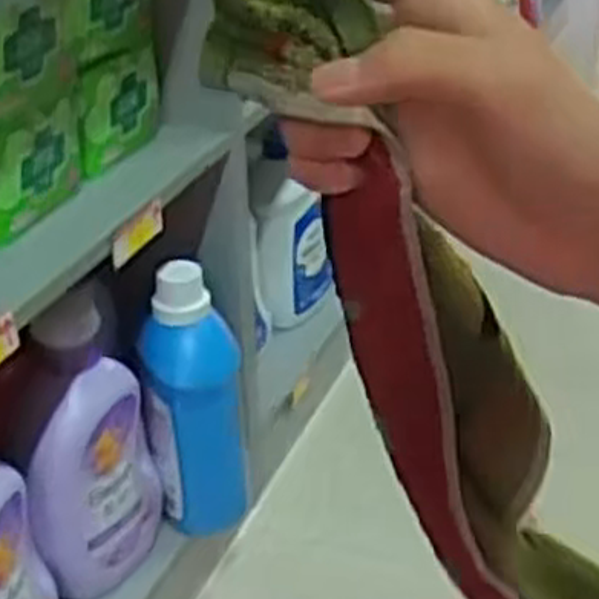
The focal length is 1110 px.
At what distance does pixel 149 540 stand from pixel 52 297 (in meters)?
0.345

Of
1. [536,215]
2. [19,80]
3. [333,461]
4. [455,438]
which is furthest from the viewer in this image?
[333,461]

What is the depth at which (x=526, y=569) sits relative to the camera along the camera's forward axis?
52.6cm

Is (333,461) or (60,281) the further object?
(333,461)

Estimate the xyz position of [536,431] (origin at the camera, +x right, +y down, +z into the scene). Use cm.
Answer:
(9.9, 5.5, 45.8)

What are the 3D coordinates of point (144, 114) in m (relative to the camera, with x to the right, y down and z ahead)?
(-0.153, -0.184, 1.120)

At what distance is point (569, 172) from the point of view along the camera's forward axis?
0.335m

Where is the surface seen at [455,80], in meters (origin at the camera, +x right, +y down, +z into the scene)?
(0.046, -0.064, 0.323)

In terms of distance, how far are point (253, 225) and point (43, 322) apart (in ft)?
1.603

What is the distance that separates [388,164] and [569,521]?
0.836 m

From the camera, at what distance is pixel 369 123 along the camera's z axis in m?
0.372

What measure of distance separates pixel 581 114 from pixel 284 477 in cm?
107.9

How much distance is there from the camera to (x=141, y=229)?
1.023 metres

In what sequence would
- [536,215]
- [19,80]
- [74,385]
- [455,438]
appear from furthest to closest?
[74,385]
[19,80]
[455,438]
[536,215]

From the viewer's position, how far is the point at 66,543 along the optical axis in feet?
3.642

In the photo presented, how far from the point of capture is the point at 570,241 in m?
0.357

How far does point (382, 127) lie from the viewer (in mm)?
374

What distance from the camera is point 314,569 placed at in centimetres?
139.2

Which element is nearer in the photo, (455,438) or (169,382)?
(455,438)

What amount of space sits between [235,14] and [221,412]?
84.2cm

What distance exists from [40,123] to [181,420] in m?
0.359

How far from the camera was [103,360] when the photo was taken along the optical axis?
3.660 ft
